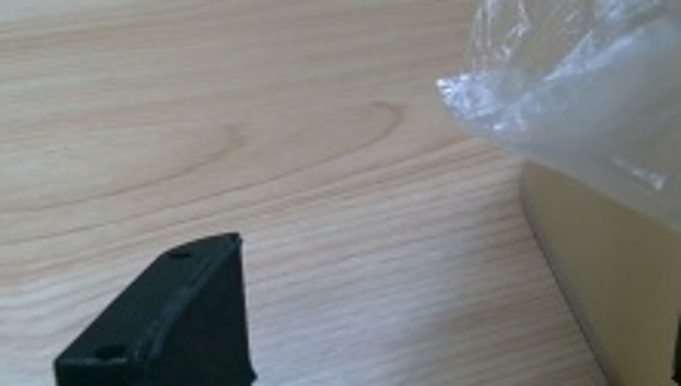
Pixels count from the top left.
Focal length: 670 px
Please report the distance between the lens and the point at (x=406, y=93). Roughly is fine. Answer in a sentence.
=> Looking through the camera, the point at (x=406, y=93) is about 7 inches away.
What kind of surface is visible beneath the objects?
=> A light wood-grain surface
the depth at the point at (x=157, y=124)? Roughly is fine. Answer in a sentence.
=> The estimated depth of the point at (x=157, y=124) from the camera is 7 inches.
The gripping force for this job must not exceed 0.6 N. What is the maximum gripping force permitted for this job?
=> 0.6 N
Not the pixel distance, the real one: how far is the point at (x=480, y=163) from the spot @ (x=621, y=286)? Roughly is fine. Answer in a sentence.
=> The estimated distance from the spot @ (x=621, y=286) to the point at (x=480, y=163) is 2 inches.
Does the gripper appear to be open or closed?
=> The gripper appears to be open.
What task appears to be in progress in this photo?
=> The gripper appears to be handling or approaching a piece of clear plastic.
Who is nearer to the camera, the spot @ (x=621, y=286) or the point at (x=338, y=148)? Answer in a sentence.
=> In this photo, of the spot @ (x=621, y=286) and the point at (x=338, y=148), the one closer to the camera is the spot @ (x=621, y=286).
